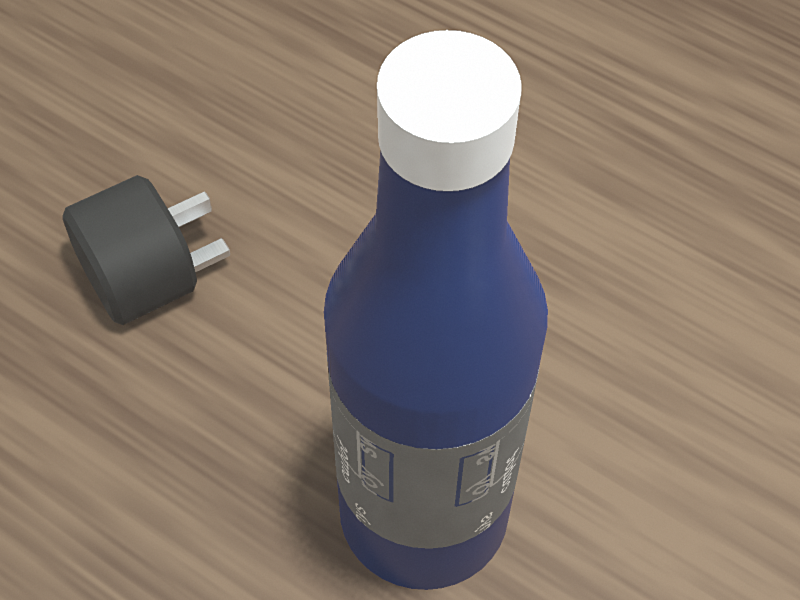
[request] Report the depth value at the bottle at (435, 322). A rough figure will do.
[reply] 33 cm
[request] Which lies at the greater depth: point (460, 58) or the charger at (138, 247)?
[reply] the charger at (138, 247)
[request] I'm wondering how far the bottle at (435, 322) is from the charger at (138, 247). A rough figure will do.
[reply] 19 cm
